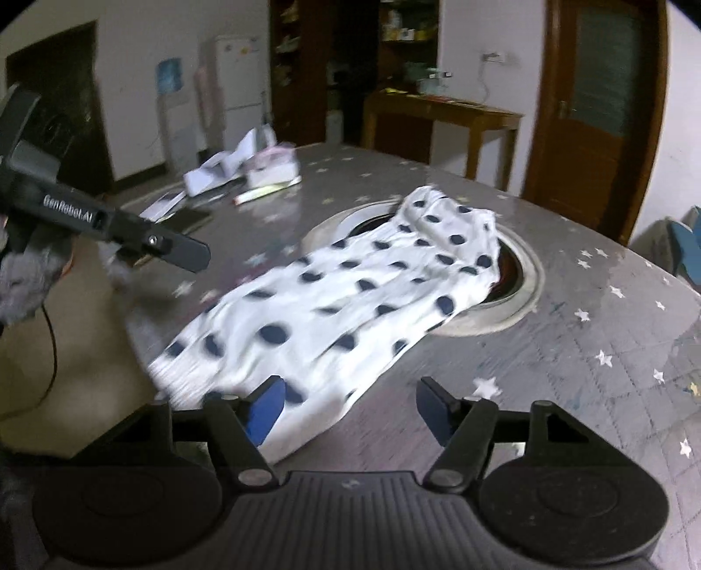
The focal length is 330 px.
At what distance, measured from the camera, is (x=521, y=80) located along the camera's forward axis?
157.1cm

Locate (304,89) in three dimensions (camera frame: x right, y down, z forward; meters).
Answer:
(-0.508, -2.358, 3.021)

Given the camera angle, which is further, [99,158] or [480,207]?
[99,158]

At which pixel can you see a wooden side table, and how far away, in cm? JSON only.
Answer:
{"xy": [444, 116], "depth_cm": 142.0}

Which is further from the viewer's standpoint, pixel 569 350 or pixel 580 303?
pixel 580 303

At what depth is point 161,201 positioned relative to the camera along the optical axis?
53.4 centimetres

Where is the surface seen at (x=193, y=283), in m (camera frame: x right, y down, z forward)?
(-0.182, -0.023, 0.345)

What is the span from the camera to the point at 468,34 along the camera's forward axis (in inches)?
63.75

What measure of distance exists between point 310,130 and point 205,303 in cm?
360.7

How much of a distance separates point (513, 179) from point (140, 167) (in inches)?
141.03

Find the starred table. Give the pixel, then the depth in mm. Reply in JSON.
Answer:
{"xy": [614, 333], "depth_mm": 286}

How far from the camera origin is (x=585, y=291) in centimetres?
34.6

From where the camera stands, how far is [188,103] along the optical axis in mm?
2698

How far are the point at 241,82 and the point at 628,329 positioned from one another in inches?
140.98

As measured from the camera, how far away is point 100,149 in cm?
236.4

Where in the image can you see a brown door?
(598, 101)

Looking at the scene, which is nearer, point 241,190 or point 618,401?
point 618,401

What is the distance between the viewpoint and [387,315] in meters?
0.276

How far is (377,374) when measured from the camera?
24.7cm

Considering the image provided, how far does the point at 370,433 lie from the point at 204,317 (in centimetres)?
15.3
